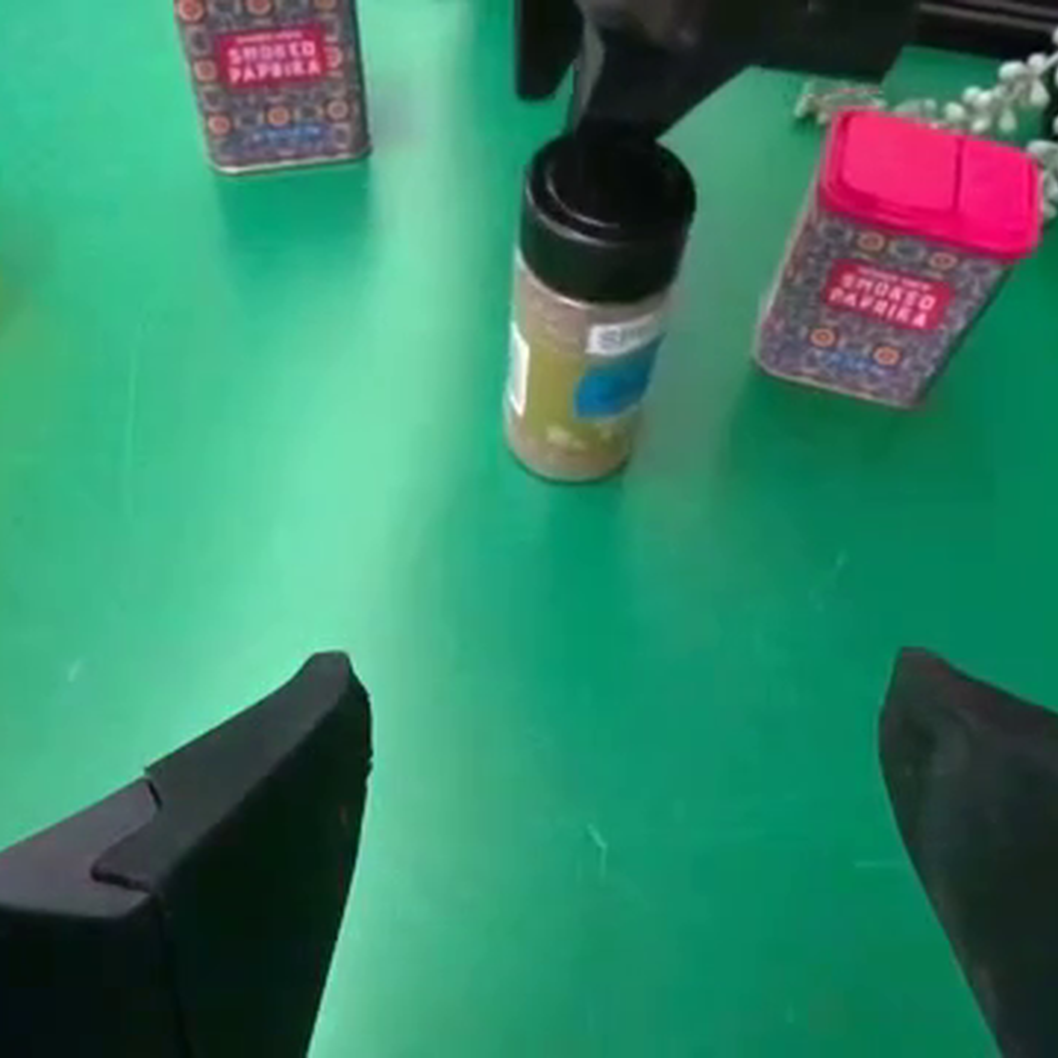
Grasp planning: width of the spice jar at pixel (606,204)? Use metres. Just about 0.042 metres.
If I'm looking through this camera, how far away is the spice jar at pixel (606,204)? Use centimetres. 23.5 centimetres or so.
